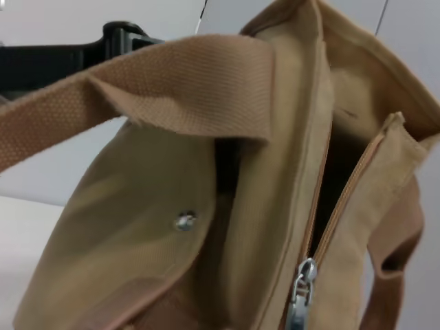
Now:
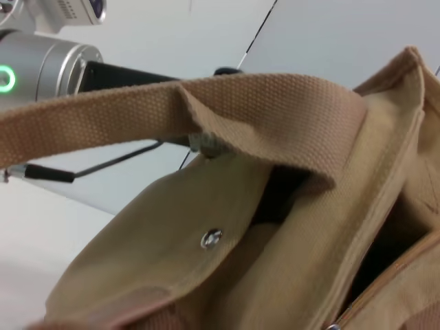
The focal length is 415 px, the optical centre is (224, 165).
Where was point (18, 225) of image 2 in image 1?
[5, 244]
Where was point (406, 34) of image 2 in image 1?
out of view
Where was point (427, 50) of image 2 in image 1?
out of view
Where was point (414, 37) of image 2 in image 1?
out of view
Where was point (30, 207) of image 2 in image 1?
[13, 225]
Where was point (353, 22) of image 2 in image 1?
out of view
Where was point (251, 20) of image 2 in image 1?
out of view
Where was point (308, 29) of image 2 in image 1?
out of view
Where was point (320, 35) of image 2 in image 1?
out of view
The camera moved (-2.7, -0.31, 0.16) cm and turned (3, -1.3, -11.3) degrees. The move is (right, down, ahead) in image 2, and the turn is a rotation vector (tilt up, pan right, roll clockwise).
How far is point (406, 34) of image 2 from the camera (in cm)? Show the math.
Match in image 1: out of view, so can't triangulate
Depth: about 64.9 cm
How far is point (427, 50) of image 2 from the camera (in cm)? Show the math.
Match in image 1: out of view, so can't triangulate
Depth: about 62.1 cm
